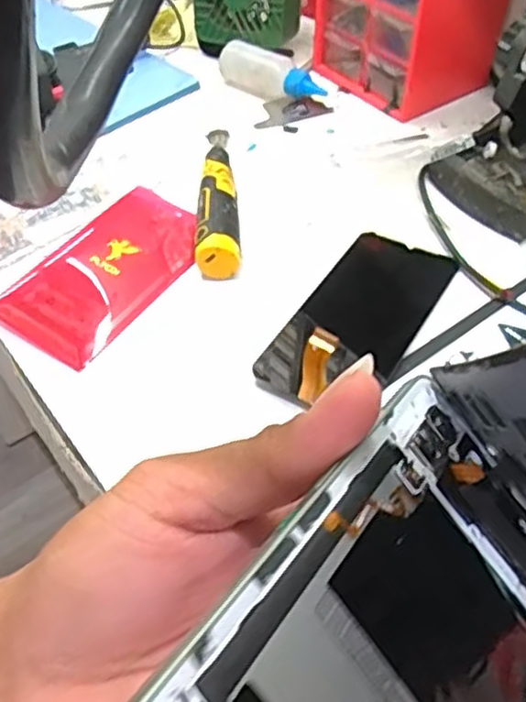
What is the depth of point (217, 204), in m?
0.496
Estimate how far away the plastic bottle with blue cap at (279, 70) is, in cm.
61.1
